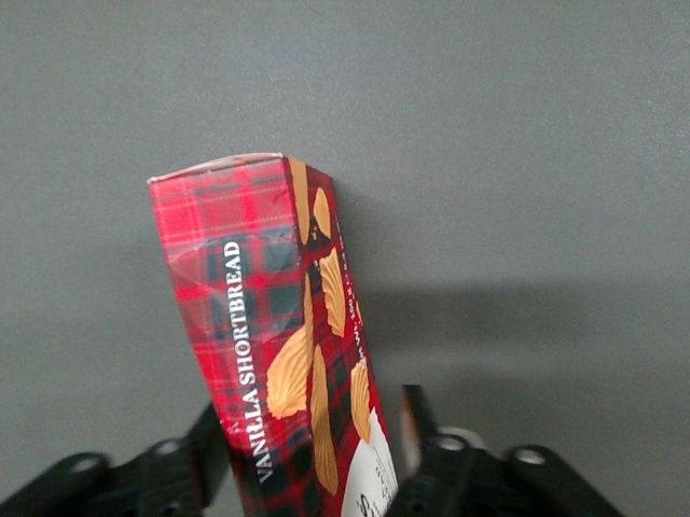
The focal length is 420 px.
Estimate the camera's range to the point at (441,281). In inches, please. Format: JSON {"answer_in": 8.4}
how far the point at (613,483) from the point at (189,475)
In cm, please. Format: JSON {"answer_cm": 22.8}
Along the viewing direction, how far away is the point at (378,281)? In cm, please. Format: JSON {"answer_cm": 21.5}
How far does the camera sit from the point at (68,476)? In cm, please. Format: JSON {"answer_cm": 9.8}
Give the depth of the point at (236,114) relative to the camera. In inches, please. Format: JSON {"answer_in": 8.2}
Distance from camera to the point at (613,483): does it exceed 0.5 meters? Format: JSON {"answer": false}
